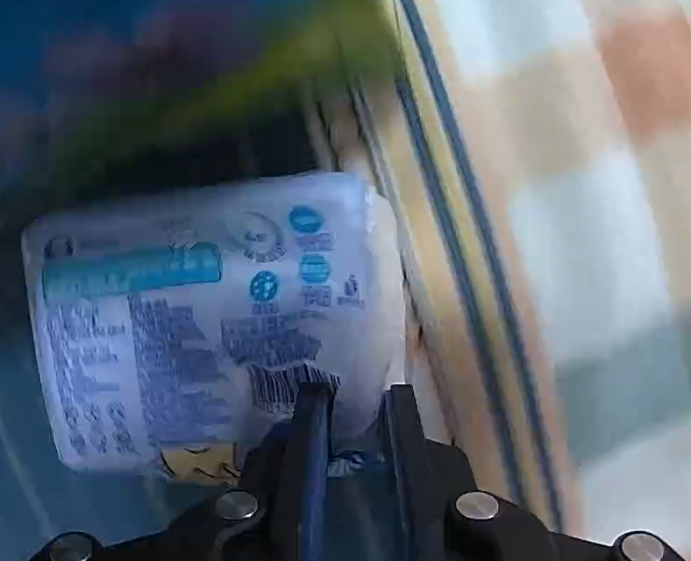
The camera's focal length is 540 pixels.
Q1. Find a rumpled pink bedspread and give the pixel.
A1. can't see any rumpled pink bedspread

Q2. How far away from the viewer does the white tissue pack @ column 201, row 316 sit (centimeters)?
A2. 10.9

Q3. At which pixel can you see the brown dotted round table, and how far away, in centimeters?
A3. no brown dotted round table in this image

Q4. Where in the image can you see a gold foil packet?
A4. not found

